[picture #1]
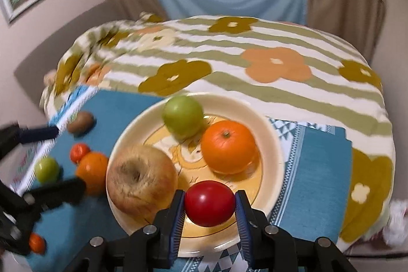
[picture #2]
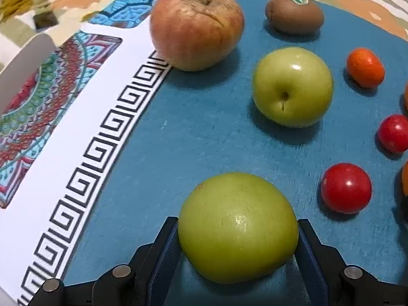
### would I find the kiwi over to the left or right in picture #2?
right

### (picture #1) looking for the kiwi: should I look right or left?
left

